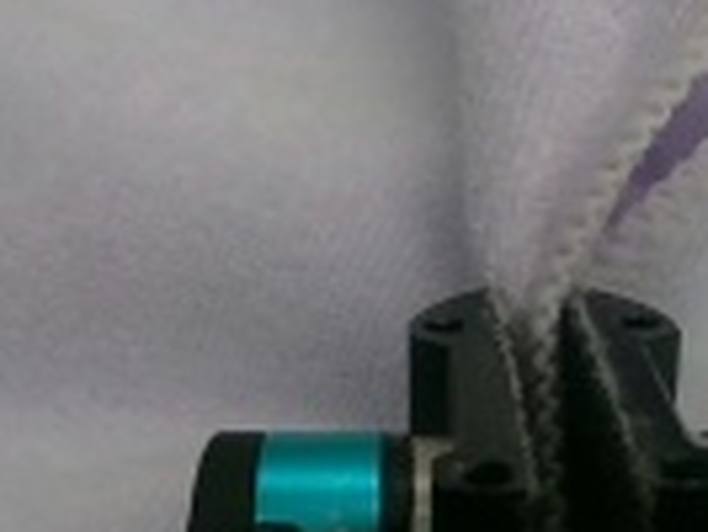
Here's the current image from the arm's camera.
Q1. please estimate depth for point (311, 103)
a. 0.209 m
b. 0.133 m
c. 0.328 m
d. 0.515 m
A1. b. 0.133 m

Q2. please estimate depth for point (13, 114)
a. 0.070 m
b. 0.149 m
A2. b. 0.149 m

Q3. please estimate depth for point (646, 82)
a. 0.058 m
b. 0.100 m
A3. b. 0.100 m

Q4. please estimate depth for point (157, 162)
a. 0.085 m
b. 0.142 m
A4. b. 0.142 m

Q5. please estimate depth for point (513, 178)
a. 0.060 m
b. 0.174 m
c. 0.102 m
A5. c. 0.102 m

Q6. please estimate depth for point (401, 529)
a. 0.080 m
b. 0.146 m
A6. a. 0.080 m

